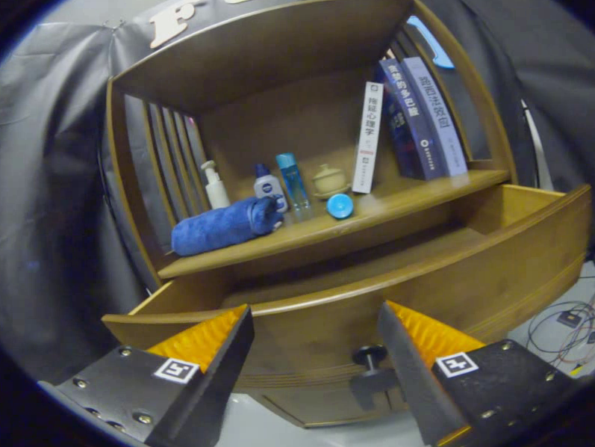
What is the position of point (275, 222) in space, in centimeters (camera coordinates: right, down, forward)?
(-3.6, -0.2, 40.4)

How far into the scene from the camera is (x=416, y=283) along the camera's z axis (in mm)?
140

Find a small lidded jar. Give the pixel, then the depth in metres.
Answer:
(329, 179), 0.509 metres

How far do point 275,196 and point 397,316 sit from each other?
1.349 feet

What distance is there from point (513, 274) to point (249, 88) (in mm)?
665

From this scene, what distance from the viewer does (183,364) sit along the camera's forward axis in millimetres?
70

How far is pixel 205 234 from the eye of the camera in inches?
13.84

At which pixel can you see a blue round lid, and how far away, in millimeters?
[340, 205], 295 millimeters

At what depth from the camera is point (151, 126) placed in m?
0.39

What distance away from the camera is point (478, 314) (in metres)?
0.14

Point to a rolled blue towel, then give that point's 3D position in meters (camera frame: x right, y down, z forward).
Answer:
(225, 226), at (-0.104, 0.006, 0.345)

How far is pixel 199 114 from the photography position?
0.59 meters

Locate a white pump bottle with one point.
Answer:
(216, 187)

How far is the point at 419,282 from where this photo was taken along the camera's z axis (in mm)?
140

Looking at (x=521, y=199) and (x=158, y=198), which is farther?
(x=158, y=198)

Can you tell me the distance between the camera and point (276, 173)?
0.62 m

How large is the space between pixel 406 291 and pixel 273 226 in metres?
0.27

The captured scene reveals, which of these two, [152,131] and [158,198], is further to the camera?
[158,198]

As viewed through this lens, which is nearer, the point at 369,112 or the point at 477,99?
the point at 477,99

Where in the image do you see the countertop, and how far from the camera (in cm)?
(401, 209), 26.1 cm

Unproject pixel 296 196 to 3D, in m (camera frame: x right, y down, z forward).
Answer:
(-0.002, -0.071, 0.552)

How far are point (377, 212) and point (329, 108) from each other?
0.44 meters
